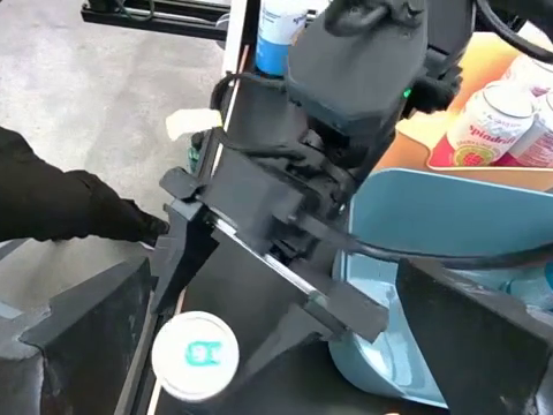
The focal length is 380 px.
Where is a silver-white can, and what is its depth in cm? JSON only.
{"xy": [492, 122], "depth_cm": 38.6}
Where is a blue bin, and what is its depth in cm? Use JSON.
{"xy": [421, 211], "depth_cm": 36.3}
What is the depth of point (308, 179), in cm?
24.7
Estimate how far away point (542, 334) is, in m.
0.06
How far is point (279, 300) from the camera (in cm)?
39.1
